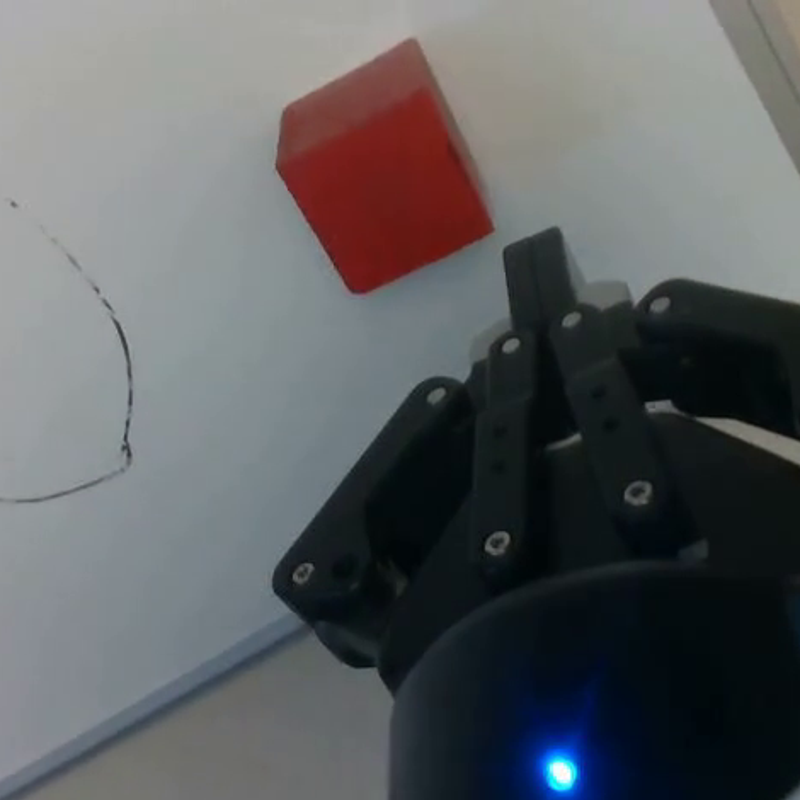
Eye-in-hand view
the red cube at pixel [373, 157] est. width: 4.9 cm
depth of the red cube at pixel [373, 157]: 29.1 cm
